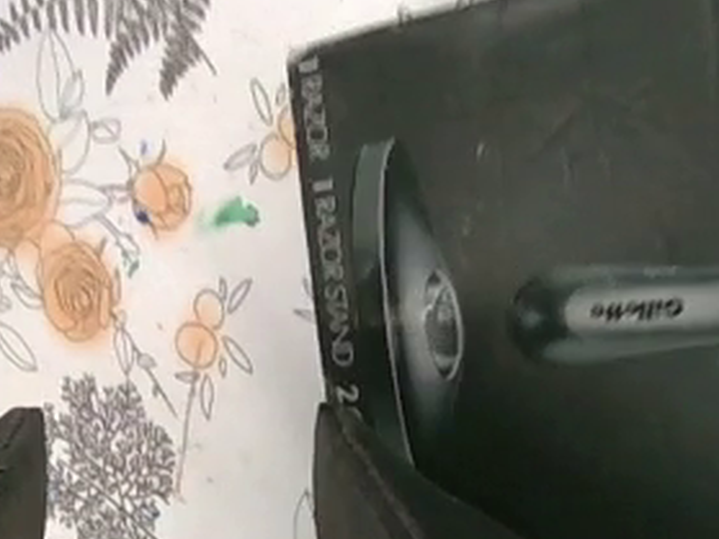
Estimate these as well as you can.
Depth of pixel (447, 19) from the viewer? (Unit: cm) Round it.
16
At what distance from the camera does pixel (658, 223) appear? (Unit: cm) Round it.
15
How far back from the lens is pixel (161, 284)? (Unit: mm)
256
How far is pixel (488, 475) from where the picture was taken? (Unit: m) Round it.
0.16
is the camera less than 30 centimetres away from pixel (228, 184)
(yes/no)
Yes.
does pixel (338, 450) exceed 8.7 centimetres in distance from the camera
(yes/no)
Yes.
